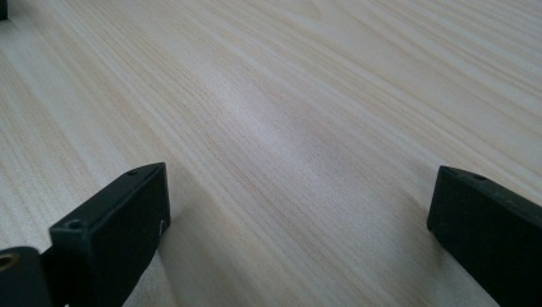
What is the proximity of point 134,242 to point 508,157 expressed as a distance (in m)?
0.135

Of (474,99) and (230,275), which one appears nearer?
(230,275)

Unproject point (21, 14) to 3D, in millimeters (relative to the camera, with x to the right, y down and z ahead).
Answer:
(-135, -75, 150)

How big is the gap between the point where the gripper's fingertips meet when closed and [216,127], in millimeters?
36

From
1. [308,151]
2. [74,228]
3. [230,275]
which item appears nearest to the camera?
[74,228]

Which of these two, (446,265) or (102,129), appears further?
(102,129)

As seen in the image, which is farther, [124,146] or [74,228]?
[124,146]

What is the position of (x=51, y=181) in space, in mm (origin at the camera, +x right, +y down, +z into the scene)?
(-84, 11, 105)

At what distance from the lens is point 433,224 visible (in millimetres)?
92

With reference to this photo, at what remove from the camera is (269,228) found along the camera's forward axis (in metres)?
0.097

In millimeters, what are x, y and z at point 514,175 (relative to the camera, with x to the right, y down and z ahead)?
(93, 9, 105)

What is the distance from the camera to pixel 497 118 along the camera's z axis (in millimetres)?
118

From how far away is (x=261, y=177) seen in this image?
0.106m

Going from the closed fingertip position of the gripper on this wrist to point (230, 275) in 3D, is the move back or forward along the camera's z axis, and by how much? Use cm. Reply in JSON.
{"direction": "back", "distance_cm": 2.3}

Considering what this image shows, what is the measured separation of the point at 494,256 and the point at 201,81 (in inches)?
4.71

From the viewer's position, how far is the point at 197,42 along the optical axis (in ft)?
0.456

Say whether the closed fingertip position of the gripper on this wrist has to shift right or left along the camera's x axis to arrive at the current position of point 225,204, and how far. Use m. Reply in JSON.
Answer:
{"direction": "left", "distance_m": 0.025}

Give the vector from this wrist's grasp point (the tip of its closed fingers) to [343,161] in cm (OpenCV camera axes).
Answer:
(2.0, -0.3, -0.4)

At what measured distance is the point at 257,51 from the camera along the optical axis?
13.6cm

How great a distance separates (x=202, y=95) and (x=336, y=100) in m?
0.059

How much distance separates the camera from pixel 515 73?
0.424 feet

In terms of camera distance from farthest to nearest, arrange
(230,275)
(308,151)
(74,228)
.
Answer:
1. (308,151)
2. (230,275)
3. (74,228)

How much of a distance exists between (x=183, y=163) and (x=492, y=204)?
0.316 ft

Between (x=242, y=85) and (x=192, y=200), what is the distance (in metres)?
0.056

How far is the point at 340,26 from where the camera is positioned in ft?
0.475

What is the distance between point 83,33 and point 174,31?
0.047 m

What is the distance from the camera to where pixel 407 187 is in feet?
0.339
